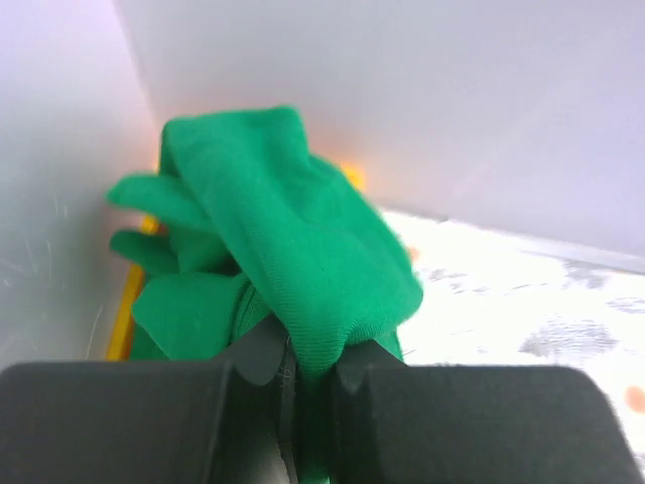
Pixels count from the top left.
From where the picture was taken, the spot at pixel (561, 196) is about 20 inches away.
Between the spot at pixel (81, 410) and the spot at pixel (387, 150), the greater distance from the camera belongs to the spot at pixel (387, 150).
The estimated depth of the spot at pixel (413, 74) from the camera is 14 inches.
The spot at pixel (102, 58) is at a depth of 13 inches.
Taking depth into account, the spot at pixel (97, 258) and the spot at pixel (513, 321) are 21 inches apart.
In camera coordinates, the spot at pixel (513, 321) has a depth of 22 inches.
